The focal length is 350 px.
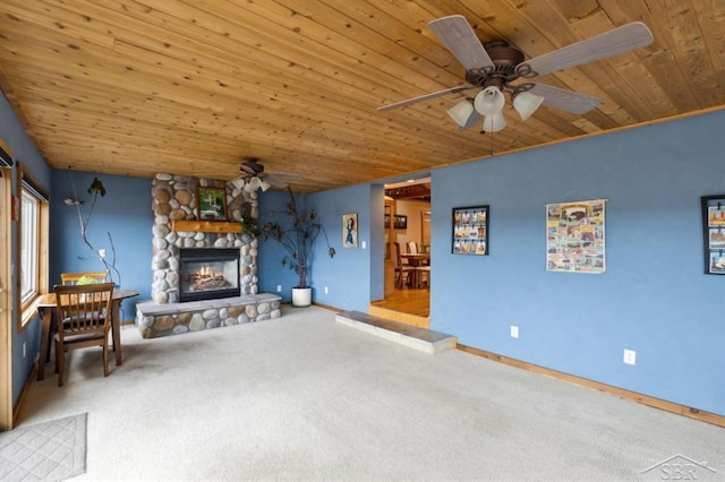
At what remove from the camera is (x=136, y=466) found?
208cm

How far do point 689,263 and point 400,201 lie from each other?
6.61 meters

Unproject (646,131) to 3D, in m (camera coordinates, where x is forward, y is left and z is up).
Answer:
(3.01, -2.44, 0.94)

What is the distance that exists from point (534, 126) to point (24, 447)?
14.7 ft

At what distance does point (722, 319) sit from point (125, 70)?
4556 mm

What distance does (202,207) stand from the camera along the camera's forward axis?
19.5 ft

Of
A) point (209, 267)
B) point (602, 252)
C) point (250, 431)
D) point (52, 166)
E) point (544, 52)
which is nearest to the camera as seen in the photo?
point (544, 52)

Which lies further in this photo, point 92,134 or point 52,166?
point 52,166

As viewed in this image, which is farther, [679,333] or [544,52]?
[679,333]

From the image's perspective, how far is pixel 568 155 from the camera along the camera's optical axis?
348cm

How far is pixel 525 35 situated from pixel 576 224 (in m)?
2.24

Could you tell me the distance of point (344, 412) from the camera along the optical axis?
277 cm

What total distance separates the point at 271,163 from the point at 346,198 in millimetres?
2108

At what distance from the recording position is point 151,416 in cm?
268

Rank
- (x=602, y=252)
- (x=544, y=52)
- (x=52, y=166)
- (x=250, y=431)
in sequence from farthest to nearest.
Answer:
(x=52, y=166)
(x=602, y=252)
(x=250, y=431)
(x=544, y=52)

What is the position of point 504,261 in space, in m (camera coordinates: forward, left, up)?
(3.99, -1.63, -0.24)

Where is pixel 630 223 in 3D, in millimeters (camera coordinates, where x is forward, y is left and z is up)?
(3092, -2372, 155)

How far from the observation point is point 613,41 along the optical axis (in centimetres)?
139

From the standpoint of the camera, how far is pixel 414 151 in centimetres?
400

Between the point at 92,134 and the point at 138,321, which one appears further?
the point at 138,321

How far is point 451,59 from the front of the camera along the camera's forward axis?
2.00 meters

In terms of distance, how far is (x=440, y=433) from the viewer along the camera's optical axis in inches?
96.9

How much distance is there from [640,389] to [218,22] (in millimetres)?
4092
